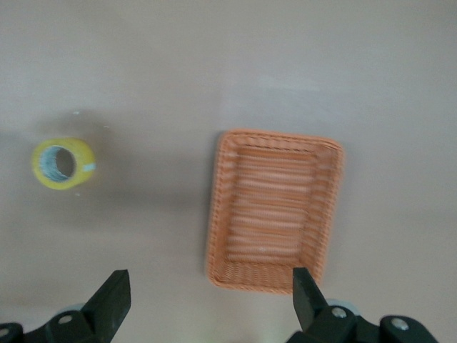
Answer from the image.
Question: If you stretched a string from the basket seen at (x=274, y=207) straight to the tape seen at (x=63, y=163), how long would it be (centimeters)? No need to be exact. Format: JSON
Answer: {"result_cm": 48}

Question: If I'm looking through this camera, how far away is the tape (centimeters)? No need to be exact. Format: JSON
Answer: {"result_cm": 61}

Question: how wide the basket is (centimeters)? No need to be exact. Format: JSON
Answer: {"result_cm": 24}

